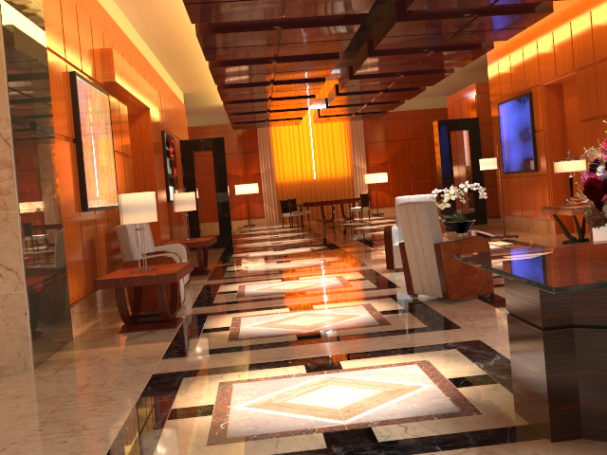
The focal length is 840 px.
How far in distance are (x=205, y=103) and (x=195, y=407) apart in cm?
2306

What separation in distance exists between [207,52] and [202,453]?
30.0 feet

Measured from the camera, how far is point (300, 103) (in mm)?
20758

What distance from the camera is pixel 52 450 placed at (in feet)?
13.9

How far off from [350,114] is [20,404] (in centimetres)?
2094

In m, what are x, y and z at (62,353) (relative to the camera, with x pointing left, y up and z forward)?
(1.98, -1.03, 7.05)

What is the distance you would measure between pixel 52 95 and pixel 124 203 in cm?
124

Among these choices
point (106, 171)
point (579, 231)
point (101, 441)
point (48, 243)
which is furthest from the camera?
point (579, 231)

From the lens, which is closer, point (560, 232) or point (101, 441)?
point (101, 441)

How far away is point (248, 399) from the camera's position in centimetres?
487

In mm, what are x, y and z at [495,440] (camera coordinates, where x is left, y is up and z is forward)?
(-848, -939, 3700)

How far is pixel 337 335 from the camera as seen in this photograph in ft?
21.9

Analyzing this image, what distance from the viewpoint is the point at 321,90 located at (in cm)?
2590

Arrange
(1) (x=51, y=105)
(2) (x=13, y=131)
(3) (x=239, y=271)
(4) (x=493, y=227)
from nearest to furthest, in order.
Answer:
(2) (x=13, y=131)
(1) (x=51, y=105)
(3) (x=239, y=271)
(4) (x=493, y=227)

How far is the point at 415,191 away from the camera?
3097 cm

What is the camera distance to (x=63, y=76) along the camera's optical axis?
8.41 m

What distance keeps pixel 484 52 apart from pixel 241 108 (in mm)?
7862

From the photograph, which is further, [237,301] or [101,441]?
[237,301]

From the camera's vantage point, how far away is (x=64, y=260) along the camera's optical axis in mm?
7591

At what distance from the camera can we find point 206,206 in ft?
100

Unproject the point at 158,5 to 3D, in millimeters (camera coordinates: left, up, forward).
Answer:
(2219, 3420, 12943)

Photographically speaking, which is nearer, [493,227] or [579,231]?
[579,231]

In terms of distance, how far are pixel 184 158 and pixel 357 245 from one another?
495 centimetres
